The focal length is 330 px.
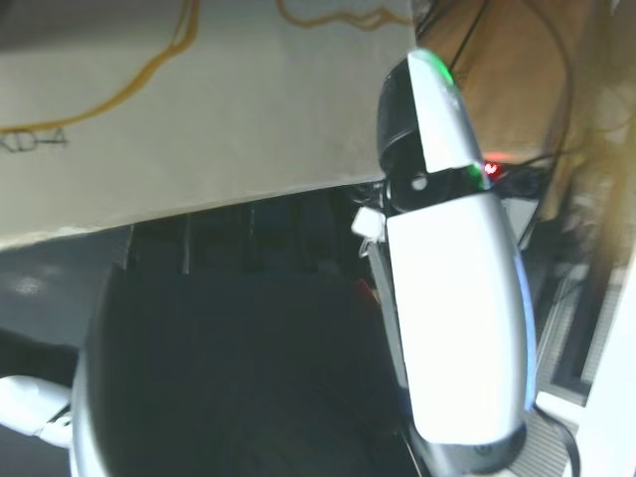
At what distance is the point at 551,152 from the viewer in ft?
1.464

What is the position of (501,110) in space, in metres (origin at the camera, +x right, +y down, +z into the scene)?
(0.254, -0.221, 0.478)

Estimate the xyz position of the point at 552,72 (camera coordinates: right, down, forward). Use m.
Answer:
(0.318, -0.270, 0.457)

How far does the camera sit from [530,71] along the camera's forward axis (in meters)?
0.471

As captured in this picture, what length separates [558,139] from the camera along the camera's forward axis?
452mm

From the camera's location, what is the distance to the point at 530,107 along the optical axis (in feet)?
1.508

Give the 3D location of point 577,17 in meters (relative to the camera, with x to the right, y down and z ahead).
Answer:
(0.358, -0.351, 0.454)

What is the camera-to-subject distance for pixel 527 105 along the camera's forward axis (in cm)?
46.2

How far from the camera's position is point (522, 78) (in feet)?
1.557

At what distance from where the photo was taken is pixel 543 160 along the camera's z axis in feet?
1.459

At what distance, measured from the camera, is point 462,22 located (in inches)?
21.91

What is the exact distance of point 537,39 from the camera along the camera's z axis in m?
0.475
